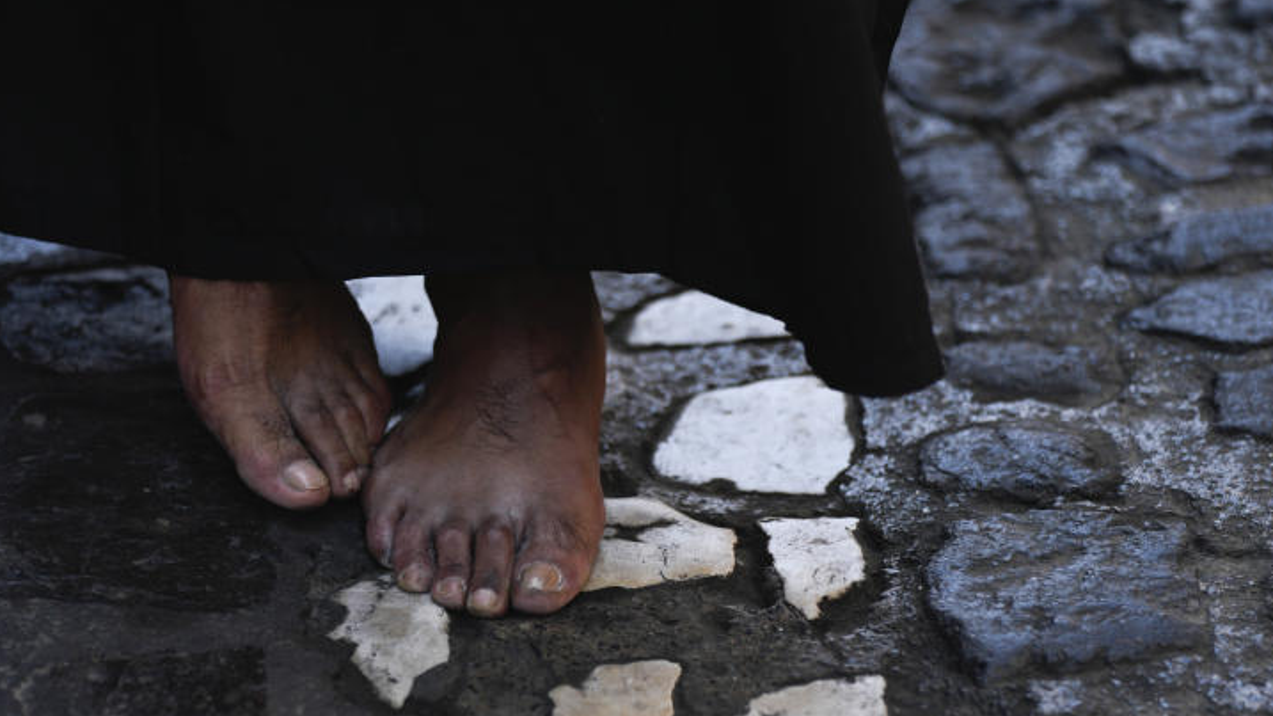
Query: Tell me the distance from the camera to the dark stone block at (121, 509).
a. 24.2 inches
b. 42.7 inches
Result: b. 42.7 inches
Query: What's the straight distance from the smooth gray rock at (1062, 590) over to the dark stone block at (121, 509)?
a. 16.1 inches
b. 30.3 inches
Result: a. 16.1 inches
Query: Say the depth of the smooth gray rock at (1062, 590).
a. 40.4 inches
b. 73.5 inches
Result: a. 40.4 inches
Query: What's the camera's distance to the surface at (1208, 622)?
a. 79.0 inches
b. 39.6 inches
Result: b. 39.6 inches
Query: Give me the depth of the surface at (144, 700).
a. 19.6 inches
b. 38.3 inches
Result: b. 38.3 inches
Query: For the log: distance between the surface at (877, 615) and the surface at (1208, 622)?
a. 5.3 inches
b. 13.8 inches
c. 8.5 inches
d. 22.4 inches
Result: a. 5.3 inches
